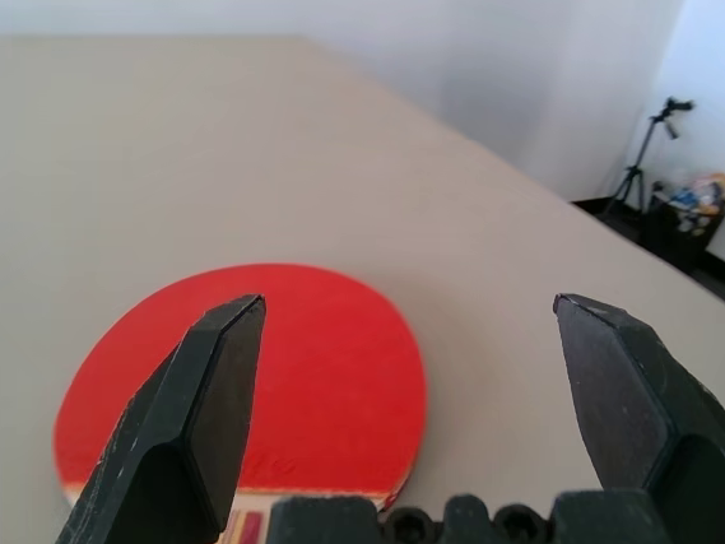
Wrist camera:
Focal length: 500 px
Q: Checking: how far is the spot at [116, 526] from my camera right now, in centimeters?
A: About 6.5 cm
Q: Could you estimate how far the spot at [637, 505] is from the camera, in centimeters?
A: About 5.9 cm
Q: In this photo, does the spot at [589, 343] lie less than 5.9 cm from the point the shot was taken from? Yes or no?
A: No
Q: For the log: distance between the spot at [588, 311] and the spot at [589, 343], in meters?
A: About 0.007 m
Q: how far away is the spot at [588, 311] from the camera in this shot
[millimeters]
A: About 106 mm
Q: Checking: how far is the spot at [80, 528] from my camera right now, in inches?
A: About 2.5 in
